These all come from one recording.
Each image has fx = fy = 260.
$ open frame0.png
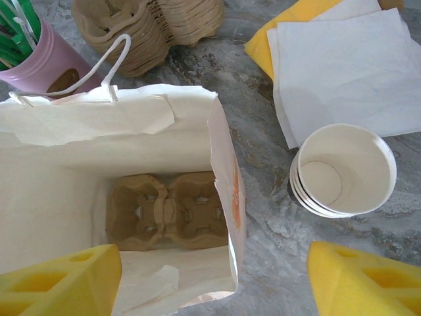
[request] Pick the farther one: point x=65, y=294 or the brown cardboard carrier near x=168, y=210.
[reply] the brown cardboard carrier near x=168, y=210
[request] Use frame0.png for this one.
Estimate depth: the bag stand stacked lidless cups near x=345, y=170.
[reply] 31.7 cm
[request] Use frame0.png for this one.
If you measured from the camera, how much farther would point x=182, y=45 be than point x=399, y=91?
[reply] 12.6 cm
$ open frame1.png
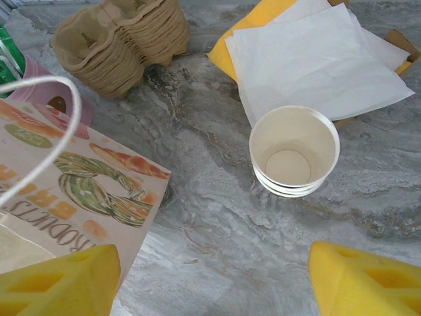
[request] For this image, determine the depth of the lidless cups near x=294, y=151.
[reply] 35.9 cm
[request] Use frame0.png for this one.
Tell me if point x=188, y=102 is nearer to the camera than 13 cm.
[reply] no
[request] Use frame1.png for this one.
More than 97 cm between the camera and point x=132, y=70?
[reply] no
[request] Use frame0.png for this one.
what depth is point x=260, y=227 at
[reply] 38.7 cm
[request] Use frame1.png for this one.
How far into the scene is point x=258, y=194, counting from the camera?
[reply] 40.7 cm
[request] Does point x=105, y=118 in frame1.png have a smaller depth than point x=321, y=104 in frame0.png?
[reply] no
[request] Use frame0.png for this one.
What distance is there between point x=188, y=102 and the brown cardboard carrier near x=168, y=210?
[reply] 21.0 cm
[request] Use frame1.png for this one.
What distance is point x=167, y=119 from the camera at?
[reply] 48.4 cm
